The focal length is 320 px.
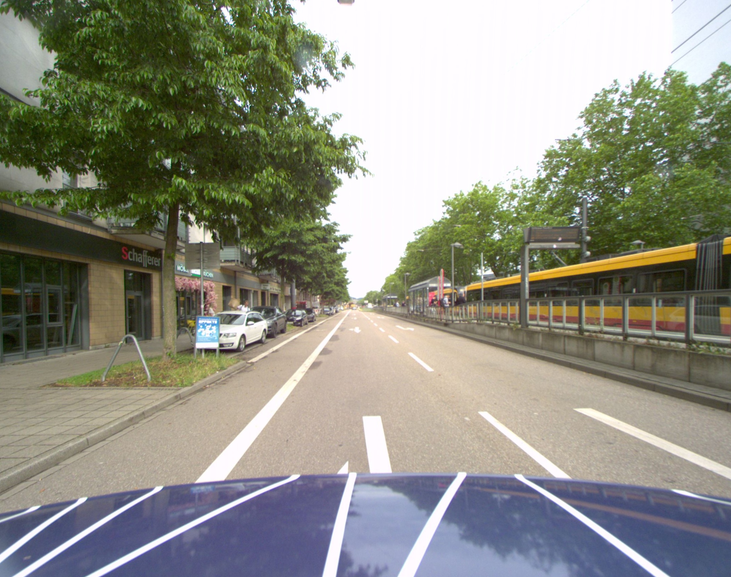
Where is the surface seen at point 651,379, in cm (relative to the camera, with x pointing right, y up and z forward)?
(504, -163, 583)

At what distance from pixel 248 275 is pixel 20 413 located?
2297cm

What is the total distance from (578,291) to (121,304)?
2064cm

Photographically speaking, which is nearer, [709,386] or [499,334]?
[709,386]

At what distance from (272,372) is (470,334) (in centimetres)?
965

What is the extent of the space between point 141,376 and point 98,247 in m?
7.37

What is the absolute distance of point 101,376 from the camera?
7216 millimetres

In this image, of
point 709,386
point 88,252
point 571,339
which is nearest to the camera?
point 709,386

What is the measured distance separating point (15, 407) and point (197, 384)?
8.99 ft

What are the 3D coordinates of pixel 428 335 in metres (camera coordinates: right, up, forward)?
(3.13, -2.45, 16.51)

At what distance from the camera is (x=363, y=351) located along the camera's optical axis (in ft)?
39.2

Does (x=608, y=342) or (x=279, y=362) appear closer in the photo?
(x=608, y=342)

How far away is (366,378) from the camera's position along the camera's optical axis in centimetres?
742

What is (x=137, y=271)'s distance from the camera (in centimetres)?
1305

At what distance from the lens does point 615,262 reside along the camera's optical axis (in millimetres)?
14413

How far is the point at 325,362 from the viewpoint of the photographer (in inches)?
390

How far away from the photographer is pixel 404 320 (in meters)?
30.8

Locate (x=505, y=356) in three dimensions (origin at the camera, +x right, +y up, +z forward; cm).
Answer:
(422, -207, 985)

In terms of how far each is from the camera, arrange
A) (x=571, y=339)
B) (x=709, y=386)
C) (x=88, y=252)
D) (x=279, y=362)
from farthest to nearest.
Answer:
(x=88, y=252) > (x=279, y=362) > (x=571, y=339) > (x=709, y=386)

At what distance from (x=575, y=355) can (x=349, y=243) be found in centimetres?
1853

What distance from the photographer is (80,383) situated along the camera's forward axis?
6548 mm

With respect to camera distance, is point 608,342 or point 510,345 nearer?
point 608,342

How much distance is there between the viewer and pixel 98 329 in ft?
35.6
